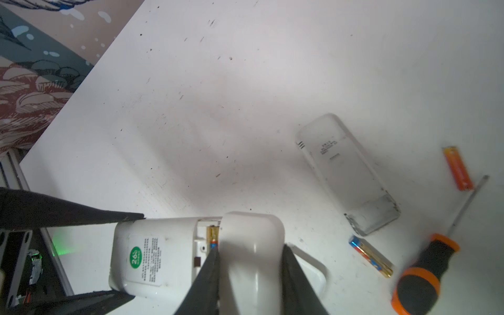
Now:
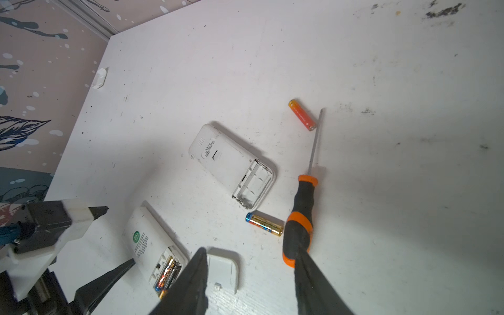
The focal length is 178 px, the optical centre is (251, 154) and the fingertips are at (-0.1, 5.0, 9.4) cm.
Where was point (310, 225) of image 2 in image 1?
[438, 289]
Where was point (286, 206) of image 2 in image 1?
[398, 249]
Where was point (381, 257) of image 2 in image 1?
out of view
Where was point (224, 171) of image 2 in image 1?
[342, 182]
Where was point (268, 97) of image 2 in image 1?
[415, 124]
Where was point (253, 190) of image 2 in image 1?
[365, 216]
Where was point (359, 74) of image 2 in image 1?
out of view
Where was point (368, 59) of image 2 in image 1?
out of view
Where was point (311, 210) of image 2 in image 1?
[441, 274]
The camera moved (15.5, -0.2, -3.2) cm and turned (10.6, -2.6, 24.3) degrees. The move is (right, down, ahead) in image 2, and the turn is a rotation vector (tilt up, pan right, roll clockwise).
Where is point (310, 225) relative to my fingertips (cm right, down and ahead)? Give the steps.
In image 1: (438, 289)
Lens distortion: small
Corrected for the turn = (438, 289) rotated by (-10.6, 2.6, -24.3) degrees = (538, 242)
Disparity in x = 538 - 310 = 228 px
Pixels from centre = 538 - 251 = 287 px
Depth = (focal length * move right - pixels from centre * move ahead) / disparity = (178 * 15.5 - 287 * (-3.2)) / 228 = (2759 - (-918.4)) / 228 = 3677.4 / 228 = 16.1 cm
Right of the camera: about 5.4 cm
Down from the camera: about 6.0 cm
Offset = (right, down, depth) - fingertips = (5.4, 6.0, 16.1) - (-0.1, 5.0, 9.4) = (5.5, 1.0, 6.7) cm
Between the fingers? no
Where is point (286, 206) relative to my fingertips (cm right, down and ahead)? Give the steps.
In image 1: (398, 249)
Lens distortion: small
Corrected for the turn = (398, 249) rotated by (-10.6, 2.6, -24.3) degrees = (464, 216)
Disparity in x = 464 - 286 = 178 px
Pixels from centre = 464 - 251 = 213 px
Depth = (focal length * move right - pixels from centre * move ahead) / disparity = (178 * 15.5 - 213 * (-3.2)) / 178 = (2759 - (-681.6)) / 178 = 3440.6 / 178 = 19.3 cm
Right of the camera: about 3.8 cm
Down from the camera: about 5.3 cm
Offset = (right, down, depth) - fingertips = (3.8, 5.3, 19.3) - (-0.1, 5.0, 9.4) = (3.9, 0.3, 9.9) cm
Between the fingers? no
